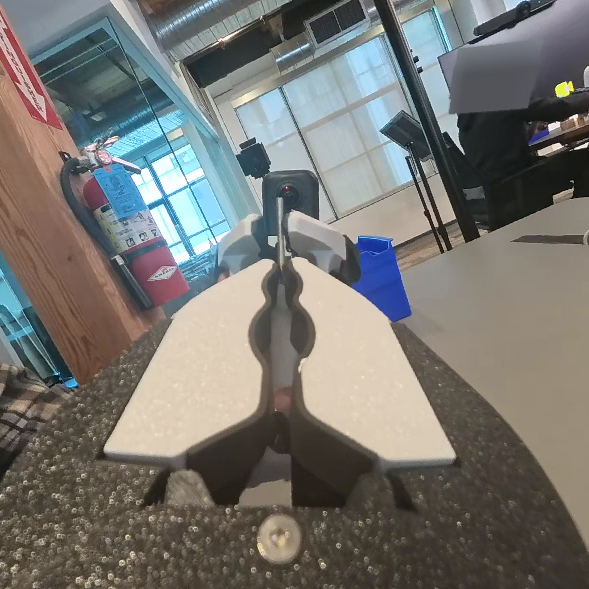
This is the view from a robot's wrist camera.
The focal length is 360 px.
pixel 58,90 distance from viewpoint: 345.3 centimeters
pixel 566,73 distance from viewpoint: 370.4 centimeters
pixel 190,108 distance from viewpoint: 352.3 centimeters
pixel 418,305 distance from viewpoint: 49.8 centimeters
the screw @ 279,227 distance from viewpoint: 15.0 centimeters
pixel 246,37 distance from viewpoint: 414.9 centimeters
